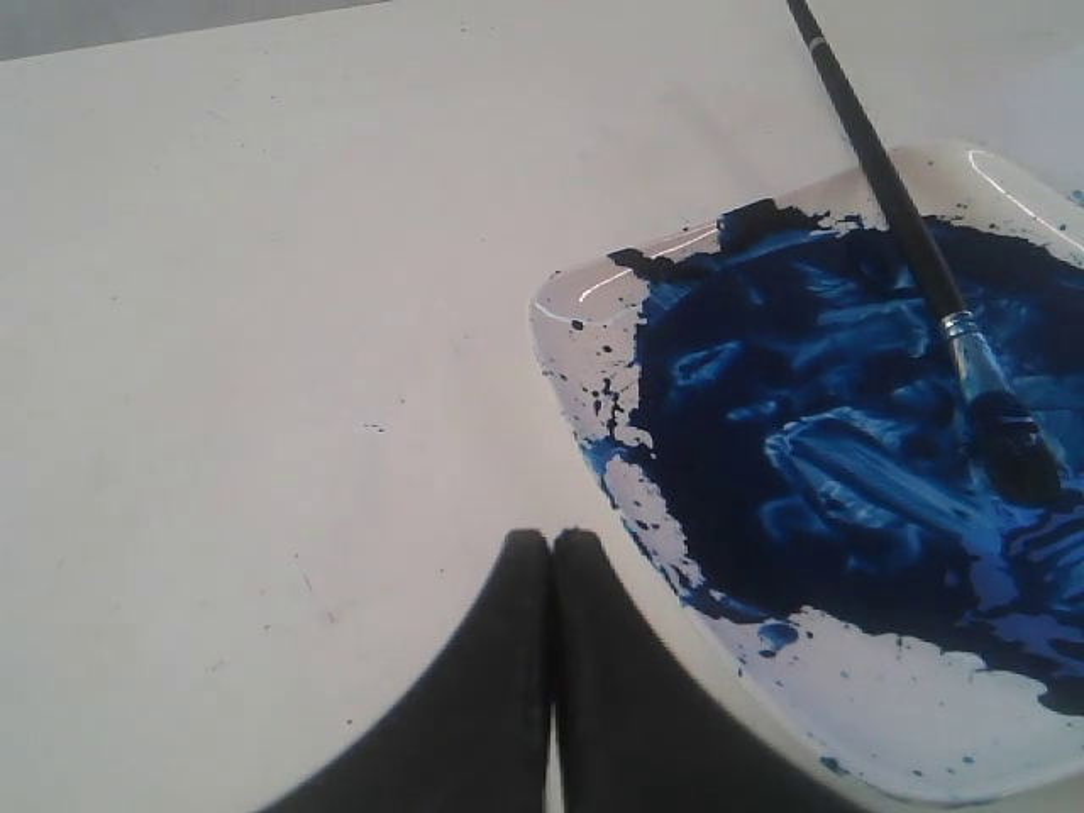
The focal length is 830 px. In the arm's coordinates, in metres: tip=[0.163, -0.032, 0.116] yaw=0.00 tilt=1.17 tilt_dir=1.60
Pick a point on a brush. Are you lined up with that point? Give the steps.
Brush: pixel (1013, 453)
Where the gripper would land if it went straight down: below the image
Gap right in the image: about 0.135 m
Gap up in the image: about 0.101 m
Image right, in the arm's axes = (cos(yaw), sin(yaw)) = (cos(0.00), sin(0.00)) = (1.000, 0.000)
Image up, in the arm's axes = (-sin(yaw), cos(yaw)) = (0.000, 1.000)
Move = gap right * image right + gap up * image up = 0.135 * (1.000, 0.000) + 0.101 * (0.000, 1.000) = (0.135, 0.101) m
Goal = tip + move = (0.163, -0.032) + (0.135, 0.101) = (0.298, 0.069) m
Length of the move = sqrt(0.135^2 + 0.101^2) = 0.169 m
Lined up (within 0.02 m)? 0.169 >= 0.02, so no
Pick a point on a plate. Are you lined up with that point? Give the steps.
Plate: pixel (747, 368)
Where the gripper would land if it went straight down: below the image
Gap right in the image: about 0.065 m
Gap up in the image: about 0.146 m
Image right, in the arm's axes = (cos(yaw), sin(yaw)) = (cos(0.00), sin(0.00)) = (1.000, 0.000)
Image up, in the arm's axes = (-sin(yaw), cos(yaw)) = (0.000, 1.000)
Move = gap right * image right + gap up * image up = 0.065 * (1.000, 0.000) + 0.146 * (0.000, 1.000) = (0.065, 0.146) m
Goal = tip + move = (0.163, -0.032) + (0.065, 0.146) = (0.228, 0.114) m
Length of the move = sqrt(0.065^2 + 0.146^2) = 0.160 m
Lined up (within 0.02 m)? 0.160 >= 0.02, so no
